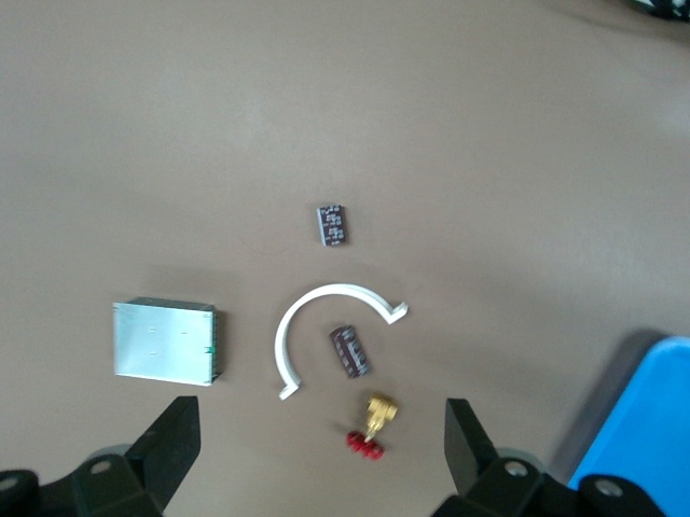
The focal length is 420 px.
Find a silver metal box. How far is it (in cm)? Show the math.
Position in the image: (164, 336)
Edges: (114, 334), (215, 345)
Span in pixels = √((215 - 114)² + (345 - 334)²) = 102 px
True span ≈ 13.5 cm
Distance from the camera = focal length · true span / span in pixels = 420 · 13.5 / 102 = 55.6 cm
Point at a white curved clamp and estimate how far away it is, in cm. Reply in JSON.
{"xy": [391, 312], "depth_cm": 51.7}
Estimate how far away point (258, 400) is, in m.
0.57
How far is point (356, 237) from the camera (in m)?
0.52
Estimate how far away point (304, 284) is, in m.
0.54
